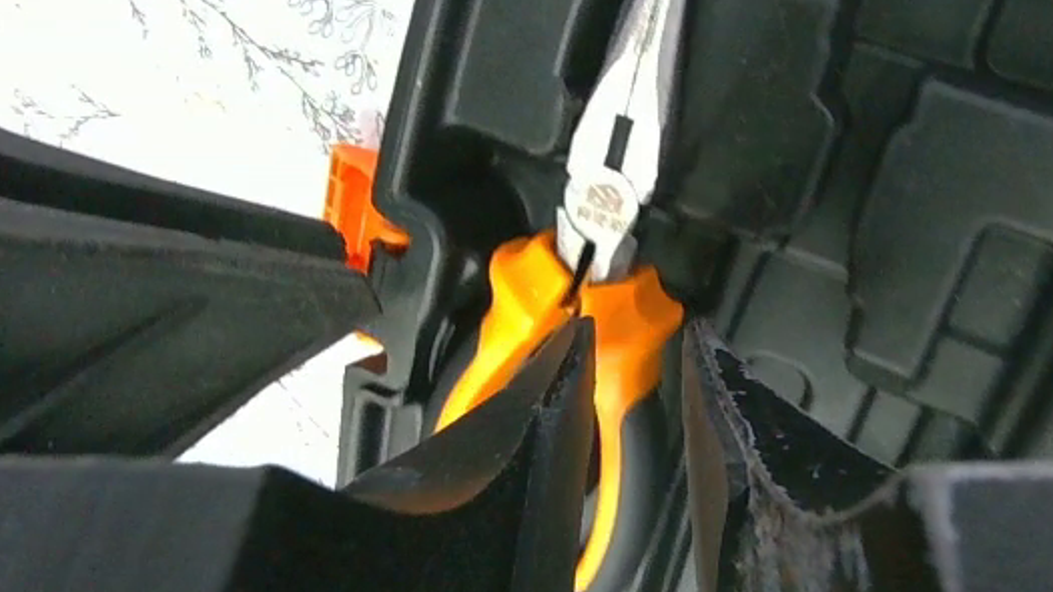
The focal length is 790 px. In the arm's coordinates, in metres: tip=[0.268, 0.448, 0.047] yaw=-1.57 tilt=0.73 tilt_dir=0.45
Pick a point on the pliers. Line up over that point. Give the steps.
Pliers: at (560, 273)
Where the gripper would land: (666, 310)
Gap right in the image: about -0.018 m
Gap up in the image: about 0.009 m
Image right, in the arm's axes = (cos(yaw), sin(yaw)) = (cos(-1.57), sin(-1.57)) = (0.001, -1.000)
Image up, in the arm's axes = (-sin(yaw), cos(yaw)) = (1.000, 0.001)
Move = gap right * image right + gap up * image up = -0.018 * (0.001, -1.000) + 0.009 * (1.000, 0.001) = (0.009, 0.018) m
New position = tip + move = (0.268, 0.448) + (0.009, 0.018) = (0.277, 0.466) m
Length of the move = sqrt(0.009^2 + 0.018^2) = 0.02012 m
Lined up already (within 0.02 m)? 0.02012 >= 0.02, so no
